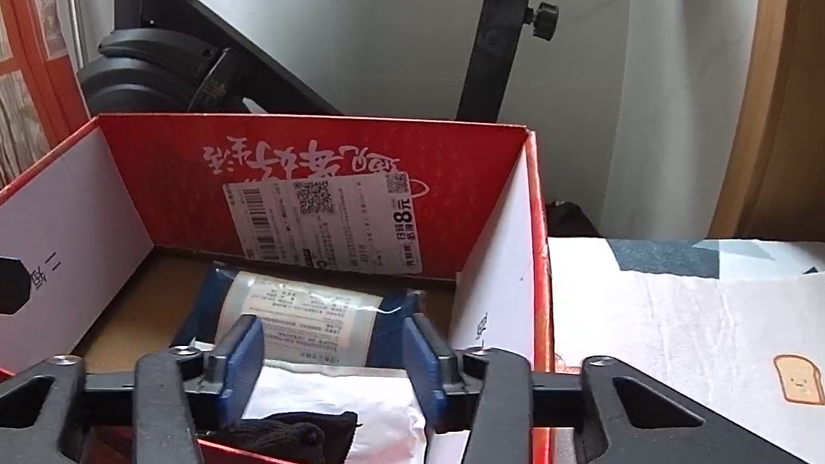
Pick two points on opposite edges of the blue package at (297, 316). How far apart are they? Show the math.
True size ~ 4.8 cm
Endpoints: (292, 361), (302, 280)
Size in the image = sqrt((302 - 292)**2 + (361 - 280)**2) = 82 px
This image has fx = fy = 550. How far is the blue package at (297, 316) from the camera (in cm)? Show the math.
Distance = focal length * true size / size in the image = 550 * 4.8 / 82 = 32.2 cm
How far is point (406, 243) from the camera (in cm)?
35.9
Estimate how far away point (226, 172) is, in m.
0.372
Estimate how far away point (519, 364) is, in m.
0.089
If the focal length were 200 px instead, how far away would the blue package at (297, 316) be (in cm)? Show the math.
Distance = focal length * true size / size in the image = 200 * 4.8 / 82 = 11.7 cm
